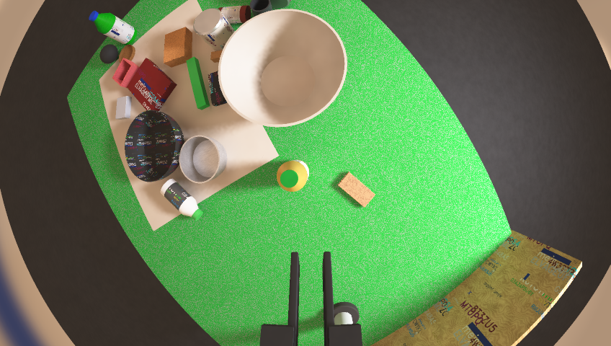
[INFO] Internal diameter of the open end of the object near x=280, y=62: 9.5 inches
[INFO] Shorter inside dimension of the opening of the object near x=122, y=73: 2.1 inches
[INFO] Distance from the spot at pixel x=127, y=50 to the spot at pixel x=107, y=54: 2.7 inches
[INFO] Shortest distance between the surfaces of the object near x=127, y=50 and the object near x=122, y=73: 0.3 inches
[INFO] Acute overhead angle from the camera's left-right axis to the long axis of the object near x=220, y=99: 78 degrees
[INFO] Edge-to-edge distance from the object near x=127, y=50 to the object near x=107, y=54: 0.4 inches
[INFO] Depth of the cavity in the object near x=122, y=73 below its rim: 1.7 inches
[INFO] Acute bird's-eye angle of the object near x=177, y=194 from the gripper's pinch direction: 39 degrees
